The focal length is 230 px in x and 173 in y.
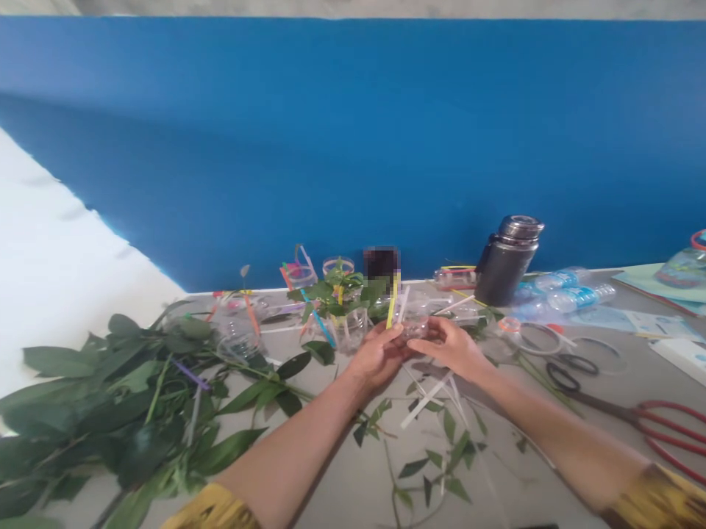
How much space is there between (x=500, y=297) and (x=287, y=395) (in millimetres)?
469

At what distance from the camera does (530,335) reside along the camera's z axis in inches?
15.93

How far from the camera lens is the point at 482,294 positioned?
50.4 centimetres

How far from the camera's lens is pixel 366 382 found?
338 mm

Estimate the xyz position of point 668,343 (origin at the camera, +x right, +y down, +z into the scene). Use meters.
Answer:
(0.567, 0.192, 0.333)

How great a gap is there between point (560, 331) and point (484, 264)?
226 mm

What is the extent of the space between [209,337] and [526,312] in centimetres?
61.1

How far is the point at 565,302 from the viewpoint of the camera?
1.429 ft

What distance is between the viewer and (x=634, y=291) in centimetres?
47.8

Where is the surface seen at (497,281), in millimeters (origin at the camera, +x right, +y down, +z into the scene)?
(305, 49, 447)

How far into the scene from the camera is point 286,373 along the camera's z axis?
41.3 cm

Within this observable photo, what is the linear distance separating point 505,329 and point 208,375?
0.50m

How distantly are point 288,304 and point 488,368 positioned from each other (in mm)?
433

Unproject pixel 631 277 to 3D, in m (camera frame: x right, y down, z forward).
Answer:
(0.753, 0.048, 0.516)

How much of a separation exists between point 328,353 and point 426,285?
31.8 cm

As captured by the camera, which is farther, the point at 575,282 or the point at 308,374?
the point at 575,282

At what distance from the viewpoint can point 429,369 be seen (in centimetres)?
38.0

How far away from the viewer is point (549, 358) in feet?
1.18

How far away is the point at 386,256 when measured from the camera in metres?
0.56
